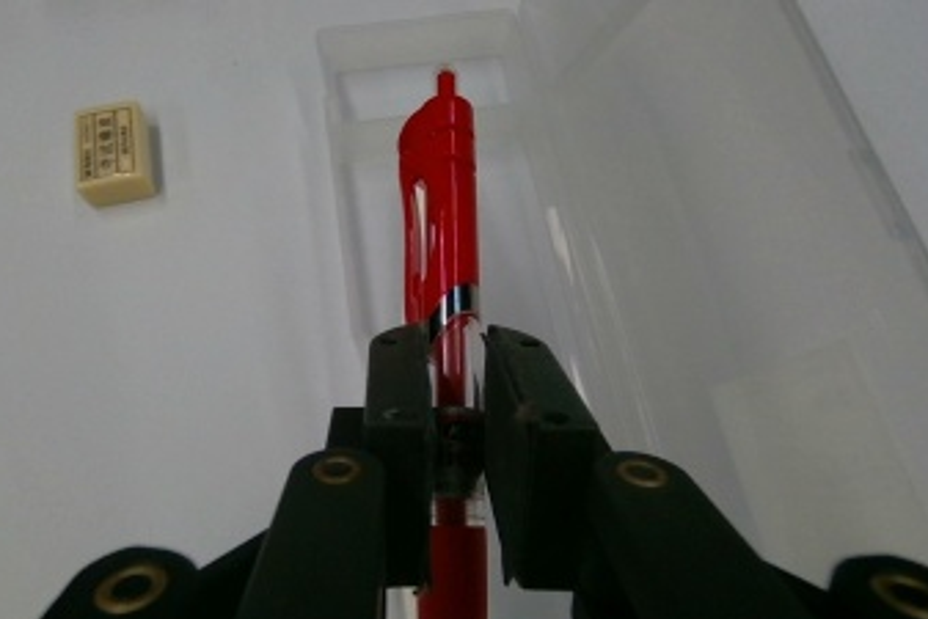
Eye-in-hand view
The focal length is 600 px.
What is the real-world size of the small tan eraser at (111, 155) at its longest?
Approx. 3.5 cm.

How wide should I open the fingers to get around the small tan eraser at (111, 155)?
Approx. 2.4 cm.

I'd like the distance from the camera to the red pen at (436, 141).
Approx. 9.9 cm.

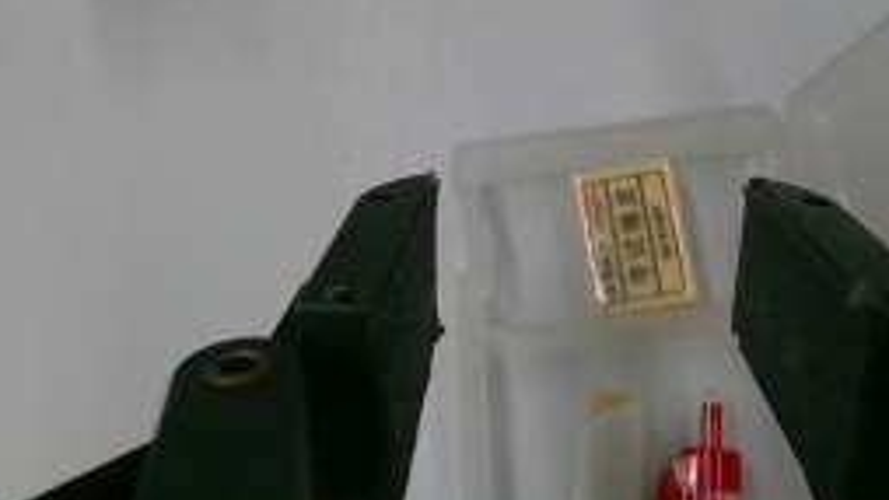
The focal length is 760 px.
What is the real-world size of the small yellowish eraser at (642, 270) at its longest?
Approx. 3.2 cm.

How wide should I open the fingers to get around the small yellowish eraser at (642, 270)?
Approx. 2.0 cm.

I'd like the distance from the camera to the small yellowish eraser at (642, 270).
Approx. 15.7 cm.

